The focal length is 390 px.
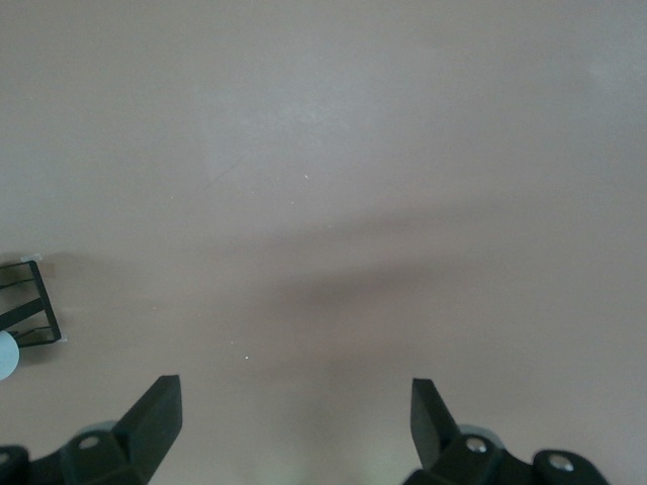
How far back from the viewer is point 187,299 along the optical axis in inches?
23.63

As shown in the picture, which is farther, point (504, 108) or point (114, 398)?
point (114, 398)

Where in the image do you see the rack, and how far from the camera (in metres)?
(25, 304), 0.561 metres

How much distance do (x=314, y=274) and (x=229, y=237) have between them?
0.137 meters

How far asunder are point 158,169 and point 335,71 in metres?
0.285

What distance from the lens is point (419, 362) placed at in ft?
2.041

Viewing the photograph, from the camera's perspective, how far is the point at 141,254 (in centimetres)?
58.5

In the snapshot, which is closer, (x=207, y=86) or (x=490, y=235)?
(x=207, y=86)

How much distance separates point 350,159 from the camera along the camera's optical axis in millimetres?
556

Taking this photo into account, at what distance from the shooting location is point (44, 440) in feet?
2.143

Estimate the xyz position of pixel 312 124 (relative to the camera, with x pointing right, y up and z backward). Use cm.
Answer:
(-1.8, 16.7, -54.6)

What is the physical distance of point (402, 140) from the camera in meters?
0.551

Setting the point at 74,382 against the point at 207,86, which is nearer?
the point at 207,86

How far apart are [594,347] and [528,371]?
0.362 feet

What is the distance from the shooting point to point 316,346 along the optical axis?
616 millimetres

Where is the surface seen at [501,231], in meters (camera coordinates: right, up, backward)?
(0.261, 0.018, -0.577)

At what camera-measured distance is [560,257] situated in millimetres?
586

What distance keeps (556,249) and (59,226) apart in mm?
744
